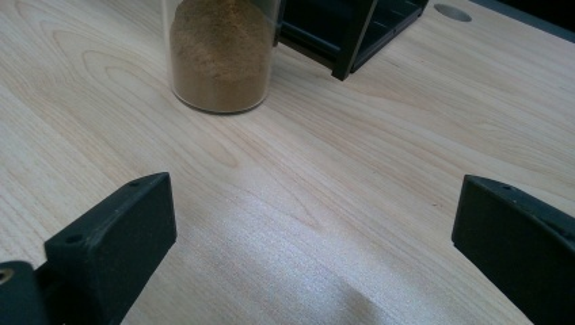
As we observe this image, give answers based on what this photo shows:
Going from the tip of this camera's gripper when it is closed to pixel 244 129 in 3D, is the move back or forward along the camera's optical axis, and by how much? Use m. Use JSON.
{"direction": "forward", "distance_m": 0.038}

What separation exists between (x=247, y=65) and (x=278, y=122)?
0.113 ft

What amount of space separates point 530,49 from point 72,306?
0.439m

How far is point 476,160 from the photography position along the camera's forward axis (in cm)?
17.3

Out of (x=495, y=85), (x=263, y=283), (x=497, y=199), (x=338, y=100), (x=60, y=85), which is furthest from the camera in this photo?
(x=495, y=85)

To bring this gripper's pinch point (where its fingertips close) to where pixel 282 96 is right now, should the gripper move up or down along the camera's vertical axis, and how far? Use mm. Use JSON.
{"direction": "up", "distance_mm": 45}

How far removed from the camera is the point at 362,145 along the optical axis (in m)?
0.161

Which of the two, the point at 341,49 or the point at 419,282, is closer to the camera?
the point at 419,282

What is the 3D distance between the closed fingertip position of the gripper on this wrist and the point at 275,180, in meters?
0.025

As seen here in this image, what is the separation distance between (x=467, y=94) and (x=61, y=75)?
10.43 inches

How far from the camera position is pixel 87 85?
14.9 cm

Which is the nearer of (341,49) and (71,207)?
(71,207)

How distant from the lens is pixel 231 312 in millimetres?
95

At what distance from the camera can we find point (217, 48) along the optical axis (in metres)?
0.130

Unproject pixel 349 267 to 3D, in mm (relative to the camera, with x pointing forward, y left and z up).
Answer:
(113, -24, -40)

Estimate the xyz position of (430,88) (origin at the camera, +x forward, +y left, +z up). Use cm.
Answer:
(21.9, -10.7, 5.5)

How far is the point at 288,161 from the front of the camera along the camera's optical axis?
0.142 m

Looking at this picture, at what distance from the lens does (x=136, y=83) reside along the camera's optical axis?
15.8 cm

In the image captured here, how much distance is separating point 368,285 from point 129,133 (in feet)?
0.396

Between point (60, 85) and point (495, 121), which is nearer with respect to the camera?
point (60, 85)

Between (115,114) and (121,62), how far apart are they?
4.4cm

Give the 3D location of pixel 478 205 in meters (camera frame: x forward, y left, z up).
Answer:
(0.079, -0.051, -0.012)

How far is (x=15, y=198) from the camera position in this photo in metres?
0.105

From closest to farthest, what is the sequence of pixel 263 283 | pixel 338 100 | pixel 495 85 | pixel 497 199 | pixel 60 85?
1. pixel 497 199
2. pixel 263 283
3. pixel 60 85
4. pixel 338 100
5. pixel 495 85

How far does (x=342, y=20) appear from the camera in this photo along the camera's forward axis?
0.222m

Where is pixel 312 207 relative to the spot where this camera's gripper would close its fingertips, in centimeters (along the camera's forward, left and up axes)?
(1.5, -0.2, -1.3)

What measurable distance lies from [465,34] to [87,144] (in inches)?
14.24
